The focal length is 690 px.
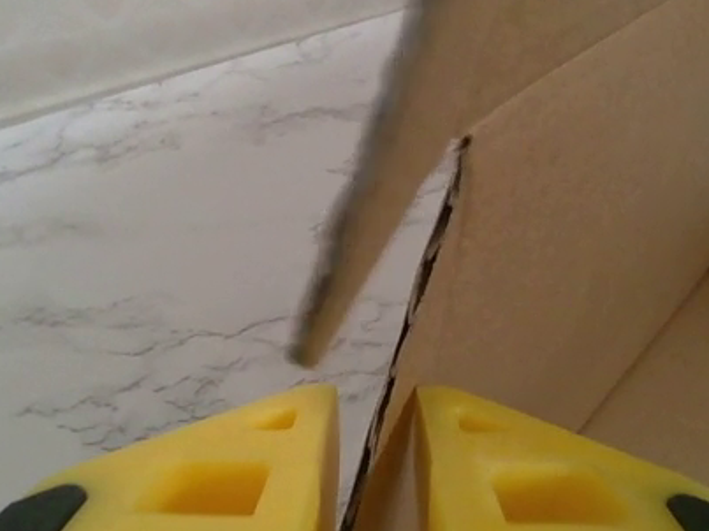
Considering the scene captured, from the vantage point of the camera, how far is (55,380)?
0.293 metres

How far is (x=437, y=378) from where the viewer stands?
0.106 m

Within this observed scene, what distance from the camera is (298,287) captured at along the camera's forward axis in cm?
33.8

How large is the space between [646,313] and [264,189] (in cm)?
20.9

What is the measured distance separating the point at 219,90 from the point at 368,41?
0.412ft

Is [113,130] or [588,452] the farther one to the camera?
[113,130]

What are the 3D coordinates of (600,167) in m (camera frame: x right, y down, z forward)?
(0.049, -0.019, 0.134)

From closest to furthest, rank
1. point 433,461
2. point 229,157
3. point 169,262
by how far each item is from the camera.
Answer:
point 433,461, point 169,262, point 229,157

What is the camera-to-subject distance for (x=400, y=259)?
0.357 meters

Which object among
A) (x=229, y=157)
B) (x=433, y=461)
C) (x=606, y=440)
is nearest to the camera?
(x=433, y=461)

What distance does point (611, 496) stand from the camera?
66mm

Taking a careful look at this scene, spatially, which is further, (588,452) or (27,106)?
(27,106)

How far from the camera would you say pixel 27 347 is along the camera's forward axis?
0.991 feet

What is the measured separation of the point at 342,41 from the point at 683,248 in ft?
1.021

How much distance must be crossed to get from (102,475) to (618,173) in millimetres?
117

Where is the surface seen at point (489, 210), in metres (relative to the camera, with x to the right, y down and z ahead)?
(0.019, -0.008, 0.098)

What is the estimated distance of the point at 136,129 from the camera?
405 millimetres

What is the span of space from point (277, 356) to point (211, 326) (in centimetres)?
3.4

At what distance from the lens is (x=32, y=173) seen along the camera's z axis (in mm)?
373

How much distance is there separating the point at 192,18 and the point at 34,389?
10.82 inches

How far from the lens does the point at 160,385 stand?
0.970 feet

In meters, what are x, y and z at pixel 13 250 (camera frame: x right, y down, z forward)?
(-0.165, -0.008, 0.337)

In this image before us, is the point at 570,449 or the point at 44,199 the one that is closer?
the point at 570,449
